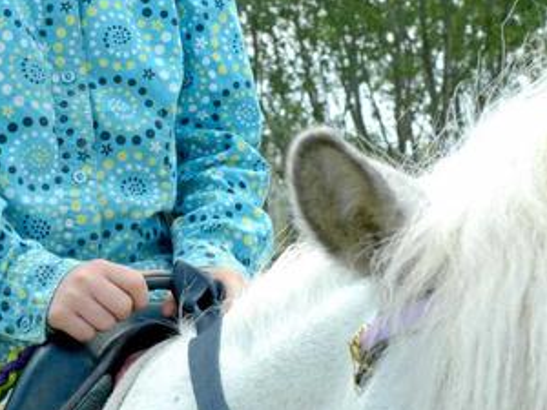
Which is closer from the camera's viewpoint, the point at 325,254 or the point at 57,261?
the point at 325,254

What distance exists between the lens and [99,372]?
7.61 feet

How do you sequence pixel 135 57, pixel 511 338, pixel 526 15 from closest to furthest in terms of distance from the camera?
pixel 511 338 < pixel 135 57 < pixel 526 15

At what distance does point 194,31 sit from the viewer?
283 cm

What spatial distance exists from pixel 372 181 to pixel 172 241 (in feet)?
3.55

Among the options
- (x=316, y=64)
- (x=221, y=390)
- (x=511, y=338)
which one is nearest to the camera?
(x=511, y=338)

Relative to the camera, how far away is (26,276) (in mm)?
2397

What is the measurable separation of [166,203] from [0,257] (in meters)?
0.38

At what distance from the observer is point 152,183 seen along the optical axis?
106 inches

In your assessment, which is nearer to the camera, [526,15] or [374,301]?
[374,301]

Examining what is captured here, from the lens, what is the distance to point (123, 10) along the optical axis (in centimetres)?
267

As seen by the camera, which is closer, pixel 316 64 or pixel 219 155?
pixel 219 155

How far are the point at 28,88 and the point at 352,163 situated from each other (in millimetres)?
1006

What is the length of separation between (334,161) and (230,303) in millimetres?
751

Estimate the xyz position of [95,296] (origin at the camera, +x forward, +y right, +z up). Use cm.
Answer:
(237, -27, -14)

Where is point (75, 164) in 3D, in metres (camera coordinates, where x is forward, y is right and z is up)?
(2.62, -0.33, 0.07)

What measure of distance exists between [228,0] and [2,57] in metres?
0.51

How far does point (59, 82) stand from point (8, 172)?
0.57 ft

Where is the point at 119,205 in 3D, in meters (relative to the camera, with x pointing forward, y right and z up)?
(2.64, -0.26, 0.00)

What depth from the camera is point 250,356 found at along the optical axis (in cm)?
215

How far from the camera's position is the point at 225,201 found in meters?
2.76

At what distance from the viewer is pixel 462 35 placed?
1061 inches

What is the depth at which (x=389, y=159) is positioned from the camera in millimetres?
2217
